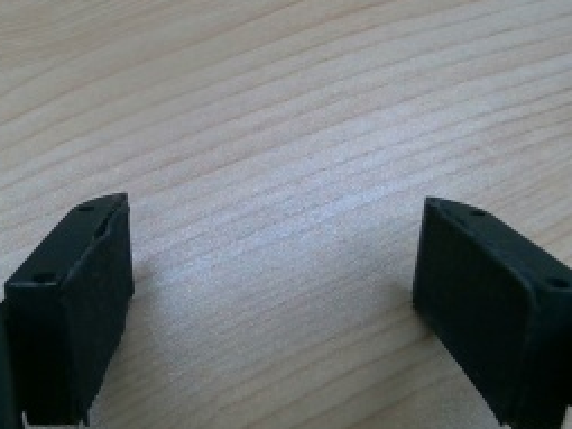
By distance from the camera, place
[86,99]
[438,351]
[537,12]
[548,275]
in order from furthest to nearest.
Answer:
[537,12] → [86,99] → [438,351] → [548,275]

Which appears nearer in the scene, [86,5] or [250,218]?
[250,218]

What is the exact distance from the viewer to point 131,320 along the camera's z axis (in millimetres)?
100

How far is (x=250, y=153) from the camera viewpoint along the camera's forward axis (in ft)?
0.409

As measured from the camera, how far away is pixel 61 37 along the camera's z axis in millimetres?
138

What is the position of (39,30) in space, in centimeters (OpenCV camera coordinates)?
(-7.5, -5.6, 13.9)

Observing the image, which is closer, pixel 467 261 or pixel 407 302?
pixel 467 261

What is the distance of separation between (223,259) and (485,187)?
6.8 centimetres

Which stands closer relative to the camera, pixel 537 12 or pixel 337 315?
pixel 337 315

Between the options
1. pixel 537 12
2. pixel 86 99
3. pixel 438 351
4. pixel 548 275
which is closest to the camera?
pixel 548 275

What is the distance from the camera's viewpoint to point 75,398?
6.6 cm

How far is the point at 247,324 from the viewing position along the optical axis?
10.3cm

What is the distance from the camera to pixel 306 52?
0.144 m

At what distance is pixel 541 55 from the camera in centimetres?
15.3

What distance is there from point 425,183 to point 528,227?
2.5 cm

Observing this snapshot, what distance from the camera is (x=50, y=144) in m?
0.119

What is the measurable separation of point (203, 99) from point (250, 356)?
2.76 inches

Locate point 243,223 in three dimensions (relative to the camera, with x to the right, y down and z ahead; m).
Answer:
(-0.010, 0.002, 0.115)

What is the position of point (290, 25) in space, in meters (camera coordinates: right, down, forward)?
(0.001, -0.058, 0.150)

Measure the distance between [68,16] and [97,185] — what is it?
0.212 ft

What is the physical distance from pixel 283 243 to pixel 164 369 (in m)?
0.038

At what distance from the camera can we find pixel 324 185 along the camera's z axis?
123mm

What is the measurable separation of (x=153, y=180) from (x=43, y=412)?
0.207ft
